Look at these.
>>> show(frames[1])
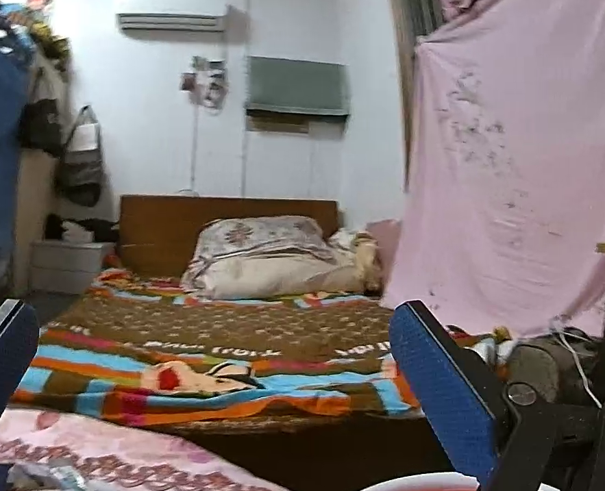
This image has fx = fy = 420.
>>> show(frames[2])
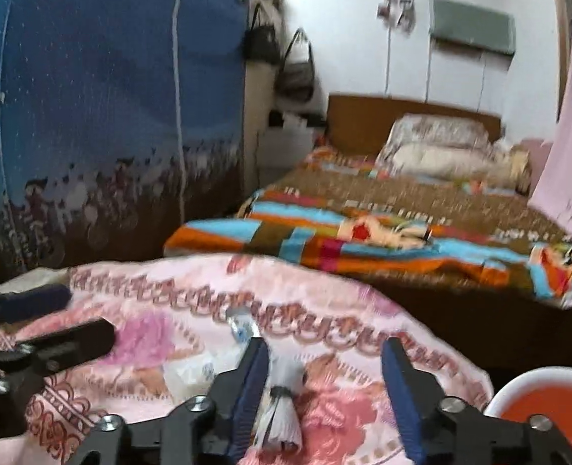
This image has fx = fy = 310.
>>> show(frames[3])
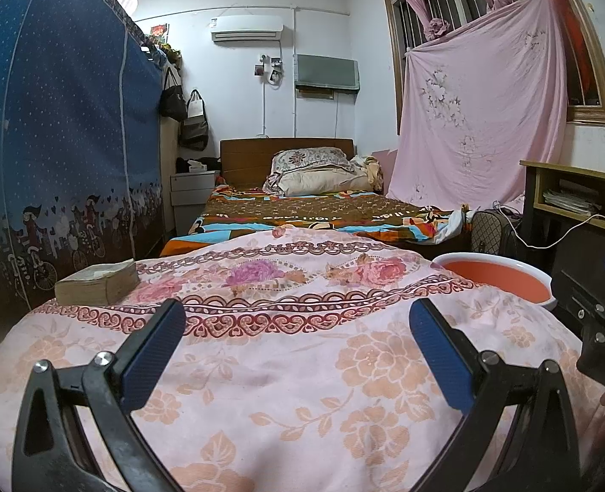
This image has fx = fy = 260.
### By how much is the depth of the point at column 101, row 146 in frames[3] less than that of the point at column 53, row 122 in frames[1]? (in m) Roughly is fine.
1.0

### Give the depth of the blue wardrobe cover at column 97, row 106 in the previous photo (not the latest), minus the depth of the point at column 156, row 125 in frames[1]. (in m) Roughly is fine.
-1.8

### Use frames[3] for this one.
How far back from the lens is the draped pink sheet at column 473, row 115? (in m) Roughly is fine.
1.1

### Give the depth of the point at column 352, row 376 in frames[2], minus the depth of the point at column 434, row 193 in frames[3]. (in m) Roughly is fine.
-1.4

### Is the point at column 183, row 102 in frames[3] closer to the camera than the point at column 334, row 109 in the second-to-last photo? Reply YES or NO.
YES

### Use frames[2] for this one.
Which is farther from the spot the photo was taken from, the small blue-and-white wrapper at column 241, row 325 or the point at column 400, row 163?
point at column 400, row 163

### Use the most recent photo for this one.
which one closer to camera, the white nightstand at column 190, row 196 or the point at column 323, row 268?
point at column 323, row 268

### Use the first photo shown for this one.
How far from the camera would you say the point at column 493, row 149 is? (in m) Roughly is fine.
1.4

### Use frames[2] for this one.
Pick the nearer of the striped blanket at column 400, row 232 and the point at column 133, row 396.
point at column 133, row 396

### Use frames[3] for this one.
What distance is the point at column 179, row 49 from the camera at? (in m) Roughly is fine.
2.0

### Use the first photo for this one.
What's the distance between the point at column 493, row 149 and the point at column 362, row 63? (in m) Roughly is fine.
1.4

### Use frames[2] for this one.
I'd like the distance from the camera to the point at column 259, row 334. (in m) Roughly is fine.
0.2

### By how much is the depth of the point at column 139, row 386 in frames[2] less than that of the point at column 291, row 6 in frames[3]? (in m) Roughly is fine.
1.9

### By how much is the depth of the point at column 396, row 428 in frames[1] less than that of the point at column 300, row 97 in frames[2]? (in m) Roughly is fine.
1.7

